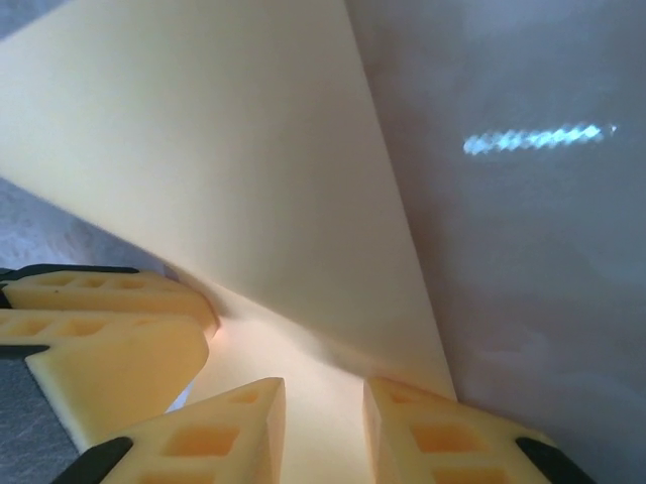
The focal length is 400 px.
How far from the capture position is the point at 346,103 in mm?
72

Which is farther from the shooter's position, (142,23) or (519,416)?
(142,23)

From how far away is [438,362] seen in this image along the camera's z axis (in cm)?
7.7

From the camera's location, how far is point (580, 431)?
0.063 meters

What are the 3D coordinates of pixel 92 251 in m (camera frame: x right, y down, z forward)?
(-0.104, 0.002, 0.177)

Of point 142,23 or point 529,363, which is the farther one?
point 142,23

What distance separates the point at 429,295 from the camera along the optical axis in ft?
0.241

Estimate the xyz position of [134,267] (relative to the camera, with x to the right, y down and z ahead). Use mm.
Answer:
(-73, 8, 153)

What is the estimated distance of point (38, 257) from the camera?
0.780 ft

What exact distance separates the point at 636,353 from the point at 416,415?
35 millimetres

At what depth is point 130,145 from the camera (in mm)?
123

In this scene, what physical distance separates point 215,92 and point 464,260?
67mm

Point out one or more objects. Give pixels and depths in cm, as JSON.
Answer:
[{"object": "sheet", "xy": [233, 182], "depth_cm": 9.8}]

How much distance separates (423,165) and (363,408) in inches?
2.38

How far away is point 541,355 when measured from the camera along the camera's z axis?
64 millimetres

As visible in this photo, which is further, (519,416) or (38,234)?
(38,234)

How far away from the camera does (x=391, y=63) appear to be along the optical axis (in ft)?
0.213

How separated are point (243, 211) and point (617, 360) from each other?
0.080m
